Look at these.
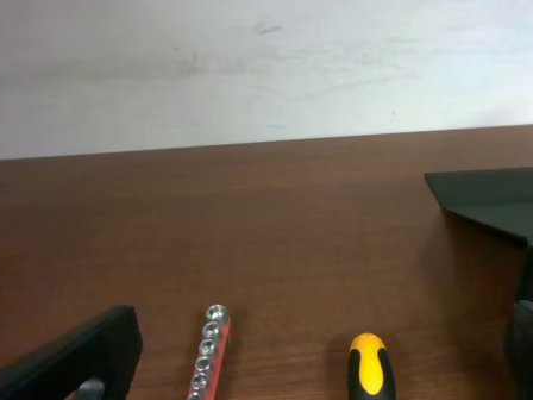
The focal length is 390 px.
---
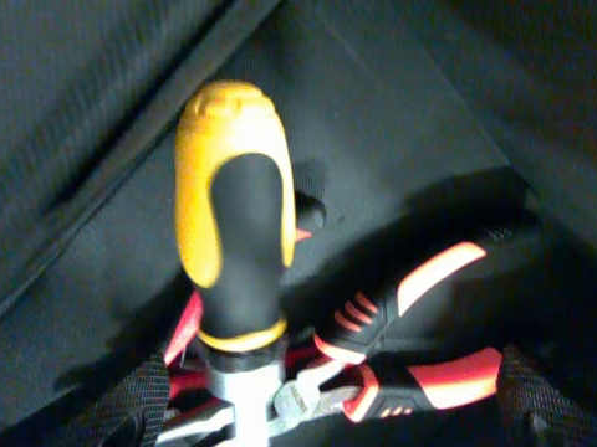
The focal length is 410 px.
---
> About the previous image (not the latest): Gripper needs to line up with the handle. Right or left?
right
